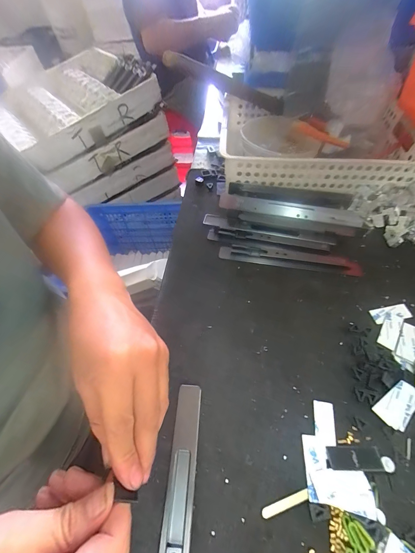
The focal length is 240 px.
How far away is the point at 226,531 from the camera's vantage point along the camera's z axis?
0.209m

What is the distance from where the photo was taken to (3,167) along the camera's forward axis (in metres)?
0.229

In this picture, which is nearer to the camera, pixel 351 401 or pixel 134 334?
pixel 134 334

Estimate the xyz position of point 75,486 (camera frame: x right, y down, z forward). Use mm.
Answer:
(-98, 157, 178)

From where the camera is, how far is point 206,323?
0.316m

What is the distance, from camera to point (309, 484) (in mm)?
223

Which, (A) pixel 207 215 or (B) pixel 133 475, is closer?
(B) pixel 133 475

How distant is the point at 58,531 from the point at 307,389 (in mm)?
241

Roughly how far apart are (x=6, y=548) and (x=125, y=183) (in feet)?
3.215

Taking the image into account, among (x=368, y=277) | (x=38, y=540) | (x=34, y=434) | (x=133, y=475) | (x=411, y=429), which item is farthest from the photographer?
(x=368, y=277)

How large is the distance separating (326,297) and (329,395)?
129 mm

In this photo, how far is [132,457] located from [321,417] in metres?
0.194

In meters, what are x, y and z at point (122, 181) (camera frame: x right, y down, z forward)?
(-0.329, -0.367, 0.925)

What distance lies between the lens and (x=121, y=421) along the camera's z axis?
0.565 ft

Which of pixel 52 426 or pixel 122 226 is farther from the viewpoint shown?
pixel 122 226

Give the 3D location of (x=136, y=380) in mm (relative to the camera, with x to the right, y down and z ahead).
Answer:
(-54, 78, 180)

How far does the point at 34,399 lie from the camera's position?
11.20 inches

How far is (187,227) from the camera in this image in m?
0.409

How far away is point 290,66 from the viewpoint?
505 mm

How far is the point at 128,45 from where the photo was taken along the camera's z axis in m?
1.489

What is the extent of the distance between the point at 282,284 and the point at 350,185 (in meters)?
0.222

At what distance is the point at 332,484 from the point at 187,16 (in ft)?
4.491

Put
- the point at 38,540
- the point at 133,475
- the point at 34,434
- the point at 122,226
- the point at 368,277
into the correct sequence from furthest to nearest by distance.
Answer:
1. the point at 122,226
2. the point at 368,277
3. the point at 34,434
4. the point at 133,475
5. the point at 38,540
